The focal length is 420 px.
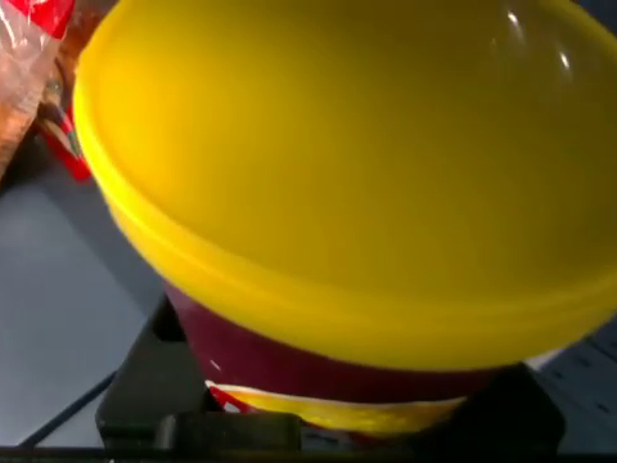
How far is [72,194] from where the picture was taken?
0.326 meters

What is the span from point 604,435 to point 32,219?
0.399 m

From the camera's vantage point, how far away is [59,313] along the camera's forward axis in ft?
0.864

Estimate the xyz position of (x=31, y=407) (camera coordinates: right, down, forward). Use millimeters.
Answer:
(-157, 100, 227)

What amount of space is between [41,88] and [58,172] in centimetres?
8.7

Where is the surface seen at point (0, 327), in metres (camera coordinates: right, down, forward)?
(-0.196, 0.061, 0.253)

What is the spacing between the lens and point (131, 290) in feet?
0.914

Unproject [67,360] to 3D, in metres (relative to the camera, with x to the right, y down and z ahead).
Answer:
(-0.147, 0.079, 0.245)

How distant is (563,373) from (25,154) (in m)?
0.426

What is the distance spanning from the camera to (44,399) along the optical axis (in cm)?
23.0

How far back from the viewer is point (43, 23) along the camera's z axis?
0.795 ft

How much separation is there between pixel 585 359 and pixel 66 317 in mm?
307

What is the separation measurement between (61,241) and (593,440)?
359 millimetres

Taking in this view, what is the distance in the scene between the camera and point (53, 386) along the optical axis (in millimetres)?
235

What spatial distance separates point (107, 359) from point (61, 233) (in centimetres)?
11.3

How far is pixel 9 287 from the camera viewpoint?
0.271m

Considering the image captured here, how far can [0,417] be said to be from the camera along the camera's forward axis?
0.222 metres

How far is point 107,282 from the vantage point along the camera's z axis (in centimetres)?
28.0
